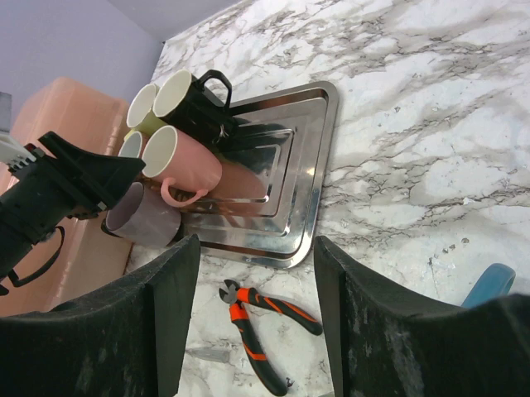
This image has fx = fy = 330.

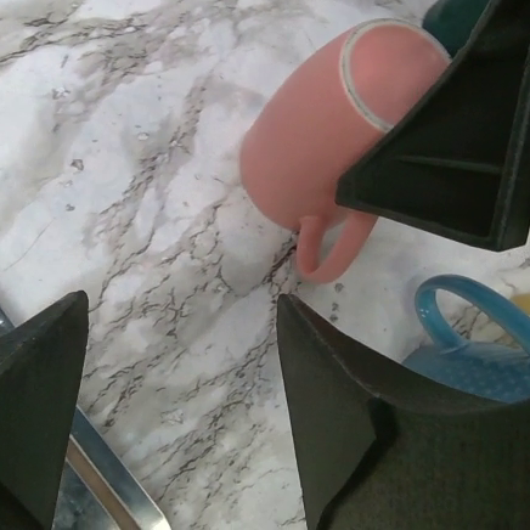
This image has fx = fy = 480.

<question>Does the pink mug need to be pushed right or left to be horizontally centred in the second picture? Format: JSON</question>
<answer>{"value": "left"}</answer>
